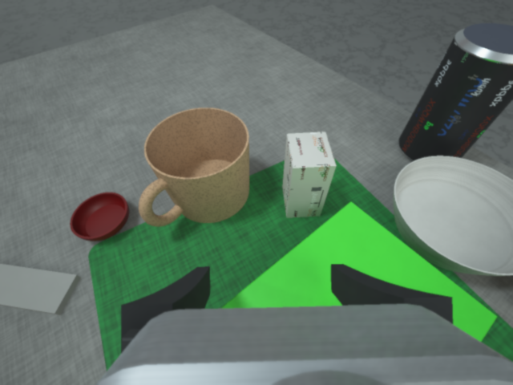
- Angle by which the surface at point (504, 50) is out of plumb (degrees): 89°
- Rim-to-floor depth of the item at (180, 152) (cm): 6.5 centimetres
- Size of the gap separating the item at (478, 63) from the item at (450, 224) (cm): 1.4 centimetres
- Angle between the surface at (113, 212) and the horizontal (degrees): 0°
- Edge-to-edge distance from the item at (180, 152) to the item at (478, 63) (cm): 17.8 centimetres
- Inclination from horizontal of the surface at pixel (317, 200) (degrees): 90°
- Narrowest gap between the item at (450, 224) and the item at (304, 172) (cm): 5.8 centimetres
